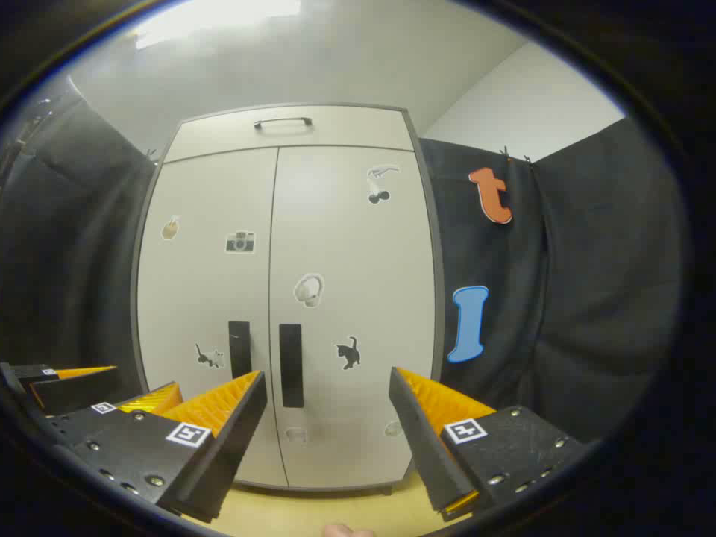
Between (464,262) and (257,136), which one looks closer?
(257,136)

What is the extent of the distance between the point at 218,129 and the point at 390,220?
400 millimetres

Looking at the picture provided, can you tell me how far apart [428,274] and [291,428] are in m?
0.340

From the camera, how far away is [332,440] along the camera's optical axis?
284mm

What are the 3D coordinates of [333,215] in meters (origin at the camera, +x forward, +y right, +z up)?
(0.341, -0.035, 0.088)

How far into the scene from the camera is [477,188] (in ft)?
2.499

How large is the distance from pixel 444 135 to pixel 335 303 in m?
1.976

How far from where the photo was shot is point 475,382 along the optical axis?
2.369ft

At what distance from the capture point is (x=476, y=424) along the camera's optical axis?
0.238 feet

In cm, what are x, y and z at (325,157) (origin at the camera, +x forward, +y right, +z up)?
(36.4, -4.9, 21.4)

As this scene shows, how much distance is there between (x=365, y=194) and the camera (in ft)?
1.164

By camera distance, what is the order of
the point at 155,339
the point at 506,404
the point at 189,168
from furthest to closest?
1. the point at 506,404
2. the point at 189,168
3. the point at 155,339

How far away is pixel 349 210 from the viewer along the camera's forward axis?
0.346 metres

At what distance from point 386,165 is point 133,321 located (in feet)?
1.746

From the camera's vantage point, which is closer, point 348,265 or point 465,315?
point 348,265

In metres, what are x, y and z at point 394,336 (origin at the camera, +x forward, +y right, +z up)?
(0.321, 0.053, -0.108)

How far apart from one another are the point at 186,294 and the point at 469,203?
86.1 cm

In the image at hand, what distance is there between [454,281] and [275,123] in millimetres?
704

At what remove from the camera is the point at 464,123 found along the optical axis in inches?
53.86

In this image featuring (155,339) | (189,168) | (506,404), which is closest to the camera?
(155,339)

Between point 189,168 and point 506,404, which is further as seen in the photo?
point 506,404

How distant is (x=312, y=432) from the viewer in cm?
28.2

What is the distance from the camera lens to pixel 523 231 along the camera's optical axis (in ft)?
2.396
